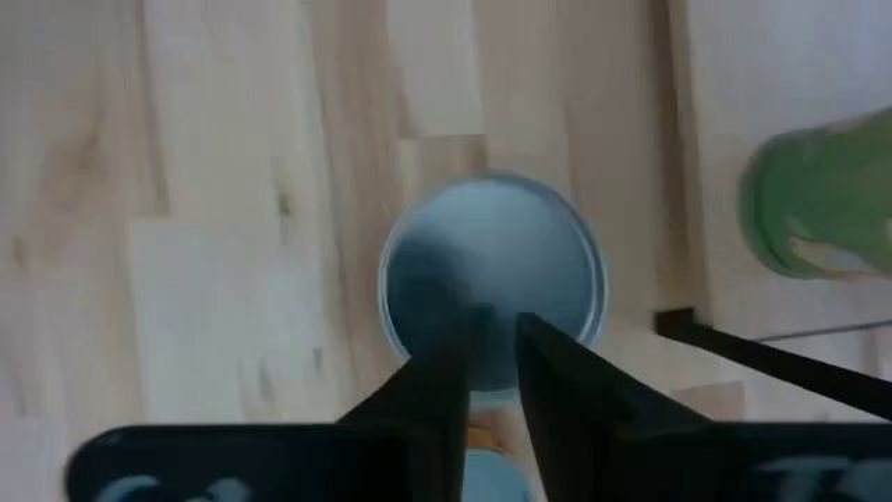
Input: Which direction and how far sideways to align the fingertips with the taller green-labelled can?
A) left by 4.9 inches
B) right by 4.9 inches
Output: B)
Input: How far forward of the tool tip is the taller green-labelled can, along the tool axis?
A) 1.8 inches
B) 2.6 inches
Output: B)
